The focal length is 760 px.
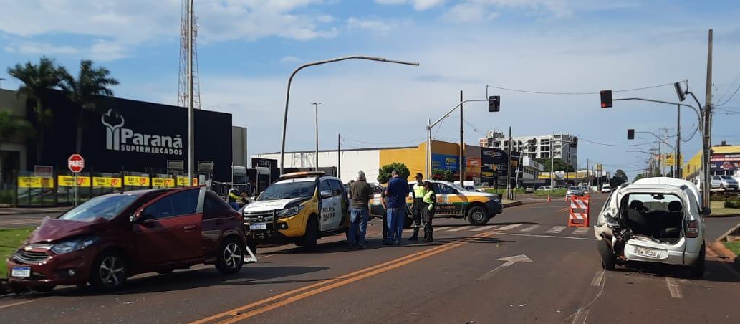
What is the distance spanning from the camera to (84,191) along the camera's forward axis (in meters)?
47.7

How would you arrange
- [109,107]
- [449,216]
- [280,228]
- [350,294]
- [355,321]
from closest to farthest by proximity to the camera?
[355,321], [350,294], [280,228], [449,216], [109,107]

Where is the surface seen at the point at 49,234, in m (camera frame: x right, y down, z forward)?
(-4.38, 0.99, 10.47)

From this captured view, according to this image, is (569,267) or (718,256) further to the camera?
(718,256)

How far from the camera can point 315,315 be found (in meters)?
8.65

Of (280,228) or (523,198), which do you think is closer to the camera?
(280,228)

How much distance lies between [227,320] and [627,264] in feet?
29.2

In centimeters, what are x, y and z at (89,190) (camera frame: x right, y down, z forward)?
(-1746, 176, 4776)

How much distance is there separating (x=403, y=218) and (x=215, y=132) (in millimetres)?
56094

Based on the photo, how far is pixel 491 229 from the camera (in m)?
24.5

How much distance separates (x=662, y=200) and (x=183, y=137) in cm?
6063

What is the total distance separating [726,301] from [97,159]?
2230 inches

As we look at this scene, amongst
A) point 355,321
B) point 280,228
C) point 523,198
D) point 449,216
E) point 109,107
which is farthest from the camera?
point 523,198

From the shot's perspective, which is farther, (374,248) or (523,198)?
(523,198)

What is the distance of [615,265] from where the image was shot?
46.5ft

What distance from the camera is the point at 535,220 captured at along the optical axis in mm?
30589

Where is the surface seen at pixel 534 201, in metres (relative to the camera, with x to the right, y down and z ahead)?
(14.74, 3.49, 67.92)

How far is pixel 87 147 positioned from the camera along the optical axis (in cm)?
5975

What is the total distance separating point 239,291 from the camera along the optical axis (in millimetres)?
10587

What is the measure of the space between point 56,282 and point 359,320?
4.39 meters

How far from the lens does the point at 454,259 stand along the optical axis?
15.0 meters

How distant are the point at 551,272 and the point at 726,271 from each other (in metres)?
3.90

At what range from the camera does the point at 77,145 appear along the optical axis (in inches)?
2303
